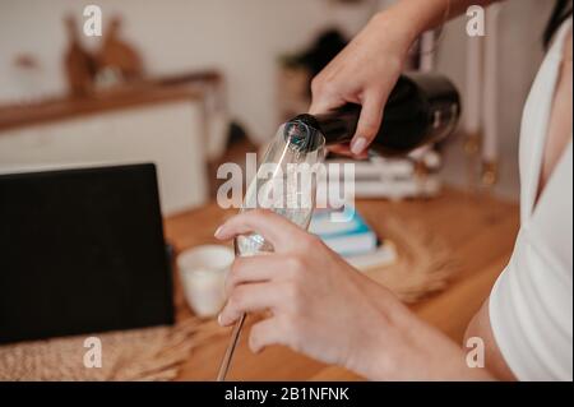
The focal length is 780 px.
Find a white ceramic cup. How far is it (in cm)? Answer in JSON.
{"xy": [204, 277], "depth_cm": 76.9}
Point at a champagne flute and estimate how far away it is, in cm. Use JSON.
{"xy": [281, 195], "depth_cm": 61.9}
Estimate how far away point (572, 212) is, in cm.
50.7
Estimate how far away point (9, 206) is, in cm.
71.1
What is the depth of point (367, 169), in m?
1.082
